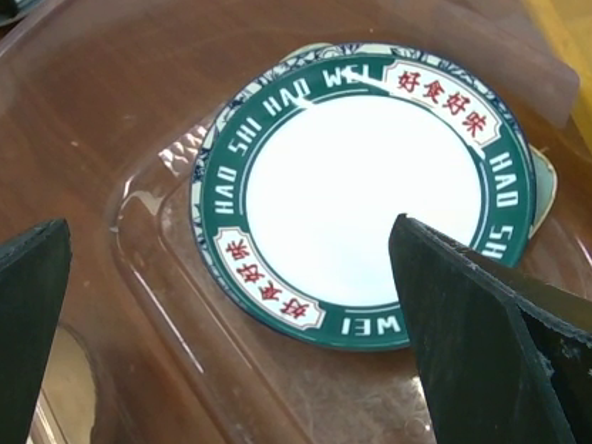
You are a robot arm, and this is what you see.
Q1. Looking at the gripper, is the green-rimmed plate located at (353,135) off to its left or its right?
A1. Right

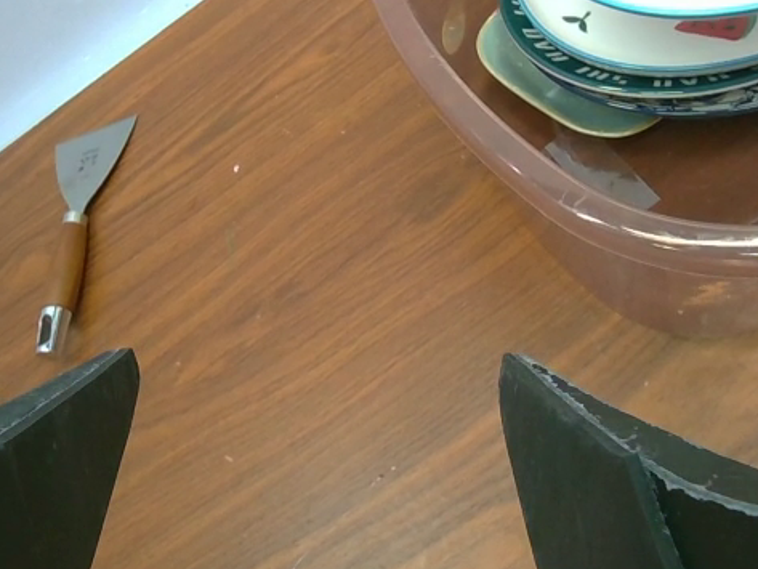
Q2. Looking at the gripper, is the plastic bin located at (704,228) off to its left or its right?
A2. Right

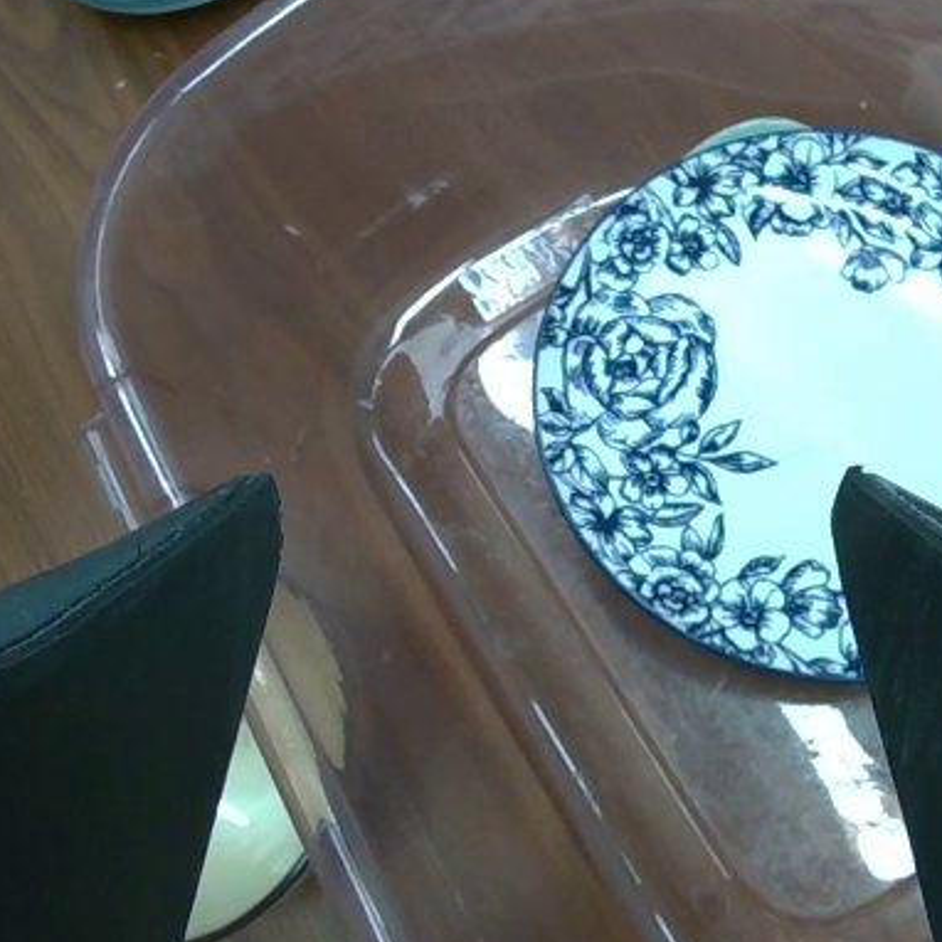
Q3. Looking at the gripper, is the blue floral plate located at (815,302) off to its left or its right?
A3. Right

